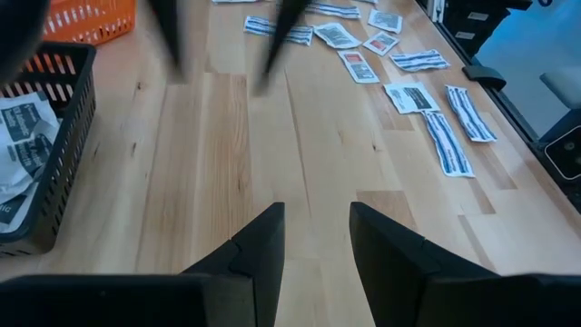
tool tip to the narrow white packet at (x=382, y=42), in tool frame 11.8cm right / 7.9cm up / 36.0cm forward
Please report the left/right offset of the thin white packet strip at (x=478, y=133) from the gripper. 20.2cm right
Is the gripper going to be short of the black basket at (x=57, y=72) even after moving 20cm in the direction it points? no
If the end effector travels 44cm straight along where it's pointed, does it stop short of the thin white packet strip at (x=478, y=133)? no
What lateral offset separates the black basket from the gripper's fingertips? 19.4cm left
Up or down, in the image from the gripper's camera, to point the fingers at the black basket? up
